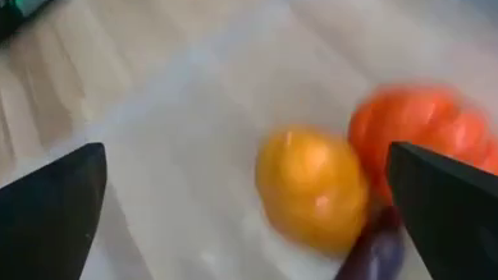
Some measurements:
**Question:** camera to the eggplant @ <368, 268> distance pls
[inches] Leave out the unit.
**Answer:** 9.2

**Question:** Given the wrist camera frame, should the end effector be moved up or down to point directly at the orange fruit @ <313, 189>?
**Answer:** down

**Question:** How much further along its pointing direction must the tool tip go to reach the level of the pepper @ <425, 132>? [inches] Leave out the unit.
**Answer:** 3.7

**Question:** Is it a move to the right to line the TCP up with the pepper @ <425, 132>?
**Answer:** Yep

**Question:** Check the wrist cam and decide if the hand goes up or down to aim at the eggplant @ <368, 268>.
**Answer:** down

**Question:** sideways move needed to align with the orange fruit @ <313, 189>? [inches]
**Answer:** right 1.6

**Question:** Along the approach direction, how far is the orange fruit @ <313, 189> past the fingertips? [inches] Leave out the unit.
**Answer:** 3.7

